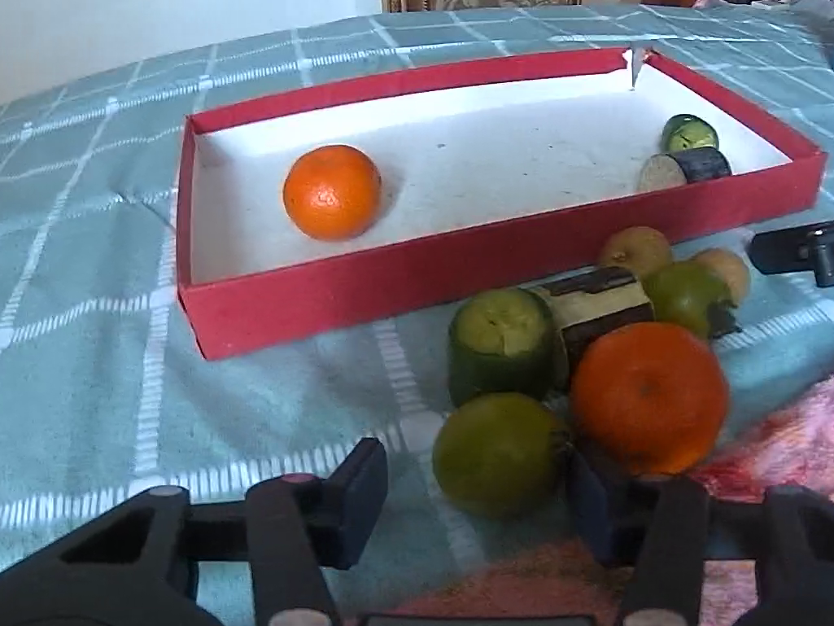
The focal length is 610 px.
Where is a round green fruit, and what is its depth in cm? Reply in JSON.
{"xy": [498, 455], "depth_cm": 14.2}
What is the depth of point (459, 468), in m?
0.145
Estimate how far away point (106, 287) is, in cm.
24.0
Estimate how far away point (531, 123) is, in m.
0.367
